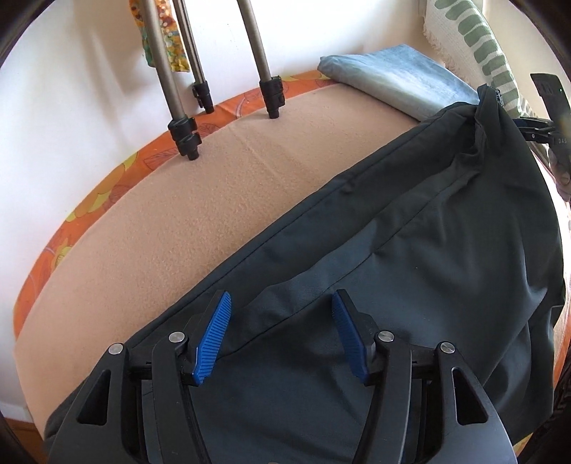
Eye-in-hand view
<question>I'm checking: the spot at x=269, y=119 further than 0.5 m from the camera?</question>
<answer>no</answer>
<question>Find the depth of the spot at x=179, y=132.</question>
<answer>around 17.8 cm</answer>
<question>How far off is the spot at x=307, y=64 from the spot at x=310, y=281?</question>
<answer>around 35.2 cm</answer>
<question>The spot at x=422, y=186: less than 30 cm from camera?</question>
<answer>yes</answer>
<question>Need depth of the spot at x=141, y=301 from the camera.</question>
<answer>around 14.3 cm</answer>
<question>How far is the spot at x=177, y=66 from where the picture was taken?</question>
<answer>around 17.8 cm</answer>
